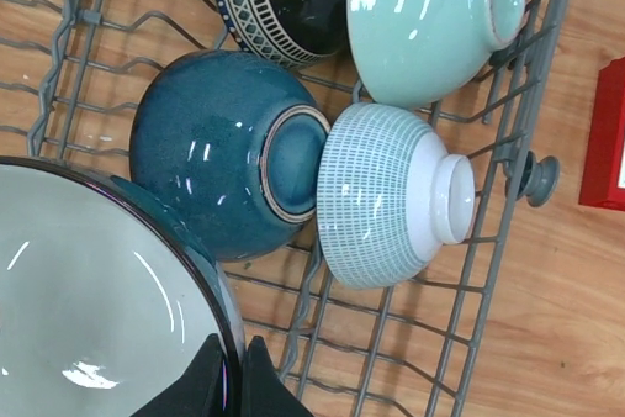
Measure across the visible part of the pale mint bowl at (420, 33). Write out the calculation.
Actual size ≈ 8.4 cm
Edge pixels: (350, 46), (507, 46)
Size in pixels = 507 - 350 = 157 px
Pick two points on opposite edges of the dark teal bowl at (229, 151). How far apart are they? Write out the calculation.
Actual size ≈ 10.8 cm
Edge pixels: (157, 77), (312, 218)
Size in pixels = √((312 - 157)² + (218 - 77)²) = 210 px
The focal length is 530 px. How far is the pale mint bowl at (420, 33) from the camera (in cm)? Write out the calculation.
Distance = focal length × actual size / size in pixels = 530 × 8.4 / 157 = 28.4 cm
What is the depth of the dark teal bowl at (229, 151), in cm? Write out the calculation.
Distance = focal length × actual size / size in pixels = 530 × 10.8 / 210 = 27.3 cm
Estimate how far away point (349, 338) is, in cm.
37.4
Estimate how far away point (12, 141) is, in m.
0.367
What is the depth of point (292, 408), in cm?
9.2
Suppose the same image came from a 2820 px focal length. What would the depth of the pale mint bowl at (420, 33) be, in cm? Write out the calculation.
Distance = focal length × actual size / size in pixels = 2820 × 8.4 / 157 = 150.9 cm
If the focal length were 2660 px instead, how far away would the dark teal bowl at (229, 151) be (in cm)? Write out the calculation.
Distance = focal length × actual size / size in pixels = 2660 × 10.8 / 210 = 136.8 cm
